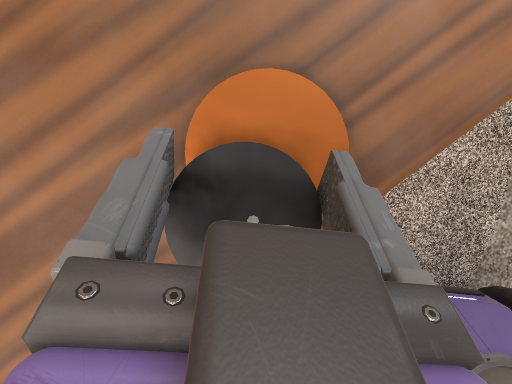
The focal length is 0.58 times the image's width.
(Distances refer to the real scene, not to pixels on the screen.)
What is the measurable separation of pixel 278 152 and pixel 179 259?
0.241 ft

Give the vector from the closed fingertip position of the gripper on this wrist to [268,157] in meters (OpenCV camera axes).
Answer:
(0.009, -0.002, -0.006)

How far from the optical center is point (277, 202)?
0.15 metres

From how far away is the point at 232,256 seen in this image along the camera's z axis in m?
0.05

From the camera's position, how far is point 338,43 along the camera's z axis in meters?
0.22

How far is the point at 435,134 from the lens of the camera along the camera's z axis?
23.2 cm

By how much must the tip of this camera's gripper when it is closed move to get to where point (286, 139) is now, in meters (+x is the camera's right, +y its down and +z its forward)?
(0.023, -0.020, 0.045)

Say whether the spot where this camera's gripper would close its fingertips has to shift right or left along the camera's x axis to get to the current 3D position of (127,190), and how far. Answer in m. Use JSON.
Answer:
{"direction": "left", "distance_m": 0.041}

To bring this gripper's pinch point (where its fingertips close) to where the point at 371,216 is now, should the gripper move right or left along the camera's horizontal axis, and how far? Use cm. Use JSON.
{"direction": "right", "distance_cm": 4.6}

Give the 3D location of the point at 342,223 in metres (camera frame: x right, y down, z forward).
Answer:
(0.037, 0.013, 0.130)

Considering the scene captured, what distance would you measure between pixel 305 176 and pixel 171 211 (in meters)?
0.07

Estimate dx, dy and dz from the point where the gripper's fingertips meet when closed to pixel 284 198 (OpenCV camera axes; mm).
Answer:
(17, 18, -3)

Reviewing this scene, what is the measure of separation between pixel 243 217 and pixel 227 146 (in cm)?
3.6

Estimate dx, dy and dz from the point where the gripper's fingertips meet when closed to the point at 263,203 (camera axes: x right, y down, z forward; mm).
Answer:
(6, 21, -4)

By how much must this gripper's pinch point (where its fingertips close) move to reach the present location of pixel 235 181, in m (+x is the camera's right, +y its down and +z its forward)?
(-0.008, 0.010, -0.006)

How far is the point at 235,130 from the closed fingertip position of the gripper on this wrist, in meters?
0.05

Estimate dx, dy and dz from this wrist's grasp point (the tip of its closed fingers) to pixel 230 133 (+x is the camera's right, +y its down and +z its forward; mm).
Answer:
(-14, -23, 42)

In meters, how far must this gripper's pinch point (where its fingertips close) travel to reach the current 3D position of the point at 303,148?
0.06

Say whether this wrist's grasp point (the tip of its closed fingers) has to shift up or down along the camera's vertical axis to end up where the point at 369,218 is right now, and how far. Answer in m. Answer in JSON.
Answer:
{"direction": "down", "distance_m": 0.025}

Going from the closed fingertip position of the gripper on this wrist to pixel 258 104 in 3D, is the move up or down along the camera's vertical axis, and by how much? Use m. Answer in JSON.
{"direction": "up", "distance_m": 0.042}
